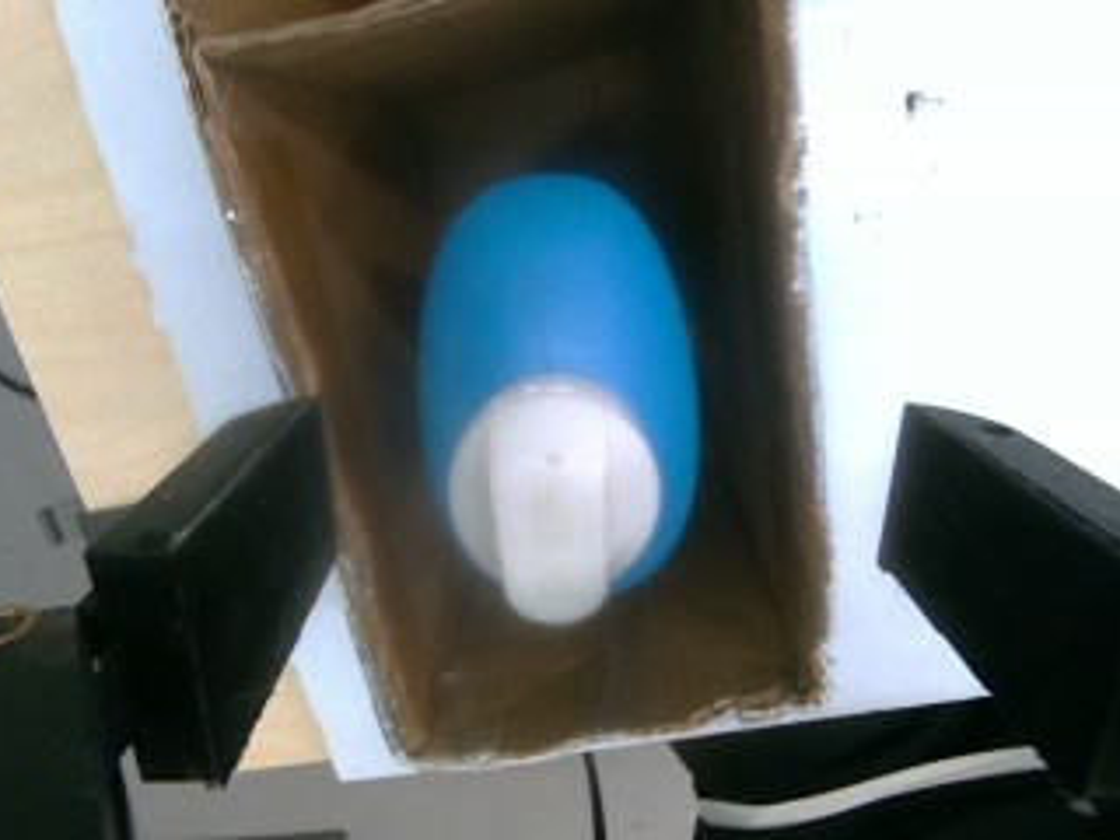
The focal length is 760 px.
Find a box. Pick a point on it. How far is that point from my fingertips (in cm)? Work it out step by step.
Where the fingertips would meet: pixel (601, 464), depth ≈ 11.2 cm
Box: pixel (435, 127), depth ≈ 27.8 cm
Ahead = object depth − fingertip depth = 27.8 − 11.2 = 16.6 cm
Right of the fingertips ≈ -4.5 cm
Down from the fingertips ≈ -11.4 cm
Total distance = √(ahead² + right² + down²) = √(16.6² + (-4.5)² + (-11.4)²) = 20.6 cm
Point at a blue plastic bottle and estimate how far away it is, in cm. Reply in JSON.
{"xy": [554, 344], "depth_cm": 12.6}
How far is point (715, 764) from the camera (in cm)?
46.5
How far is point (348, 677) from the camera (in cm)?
35.4
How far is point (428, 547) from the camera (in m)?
0.200
